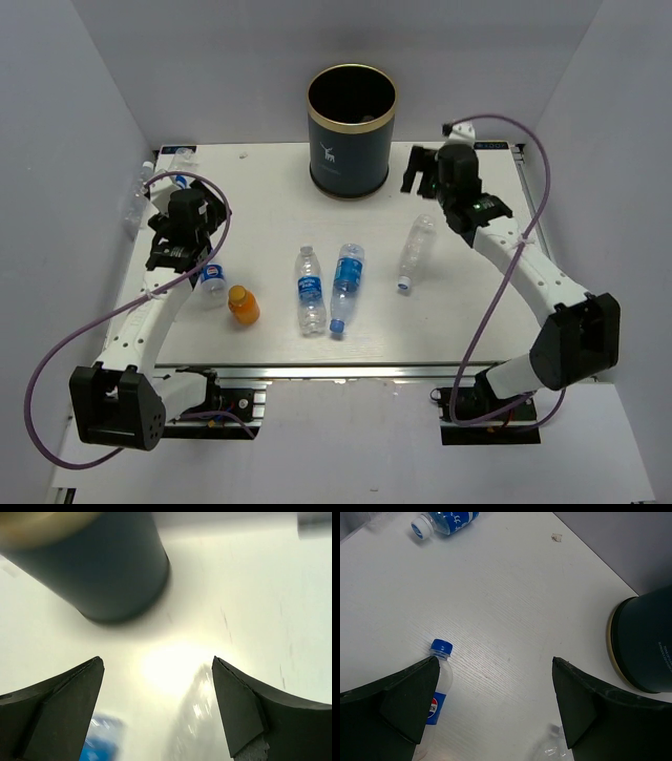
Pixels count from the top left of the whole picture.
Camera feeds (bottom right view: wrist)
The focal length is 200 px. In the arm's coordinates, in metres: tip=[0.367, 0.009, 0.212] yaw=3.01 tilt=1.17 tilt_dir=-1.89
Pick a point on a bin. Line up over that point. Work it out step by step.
Bin: at (646, 647)
Going straight down, the gripper lands at: (454, 675)
Offset right in the picture: about 0.348 m
Offset up in the picture: about 0.057 m
Picture right, in the arm's axes = (cos(yaw), sin(yaw)) = (cos(3.01), sin(3.01)) = (-0.991, 0.131)
Picture up, in the arm's axes = (-sin(yaw), cos(yaw)) = (-0.131, -0.991)
Move = offset right * picture right + offset up * picture up = 0.348 * (-0.991, 0.131) + 0.057 * (-0.131, -0.991) = (-0.352, -0.011) m
Target = tip + move = (0.367, 0.009) + (-0.352, -0.011) = (0.015, -0.002) m
Distance to move = sqrt((-0.352)^2 + (-0.011)^2) = 0.352 m
Lined up before the move (within 0.02 m)? 0.352 >= 0.02, so no
